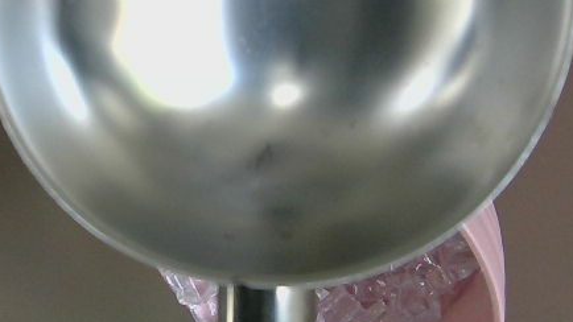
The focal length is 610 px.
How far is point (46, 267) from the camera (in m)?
0.705
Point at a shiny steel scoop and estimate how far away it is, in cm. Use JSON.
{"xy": [275, 50], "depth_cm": 15.1}
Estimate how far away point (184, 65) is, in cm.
15.1
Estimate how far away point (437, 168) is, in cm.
13.6
